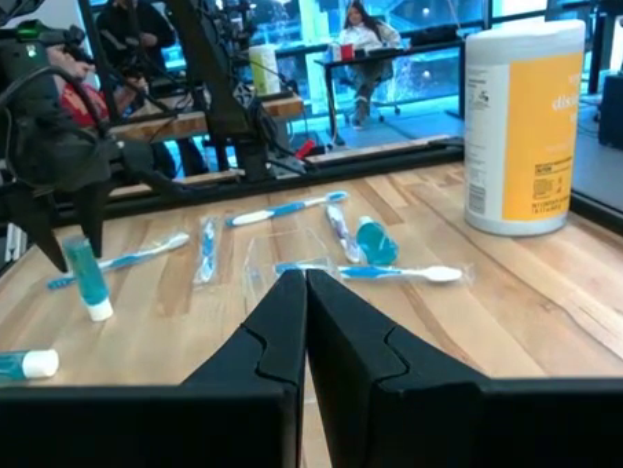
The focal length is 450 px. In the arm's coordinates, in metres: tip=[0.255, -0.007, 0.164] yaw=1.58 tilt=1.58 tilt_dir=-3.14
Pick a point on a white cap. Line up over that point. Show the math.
White cap: at (40, 364)
Spot straight below the gripper: below the image
Error right in the image: about -0.235 m
Error up in the image: about 0.216 m
Image right, in the arm's axes = (cos(yaw), sin(yaw)) = (cos(1.58), sin(1.58)) = (-0.009, 1.000)
Image up, in the arm's axes = (-sin(yaw), cos(yaw)) = (-1.000, -0.009)
Move = error right * image right + error up * image up = -0.235 * (-0.009, 1.000) + 0.216 * (-1.000, -0.009) = (-0.214, -0.237) m
New position = tip + move = (0.255, -0.007) + (-0.214, -0.237) = (0.041, -0.244) m
Length of the move = sqrt((-0.214)^2 + (-0.237)^2) = 0.319 m
Lined up before the move (within 0.02 m)? 0.319 >= 0.02, so no
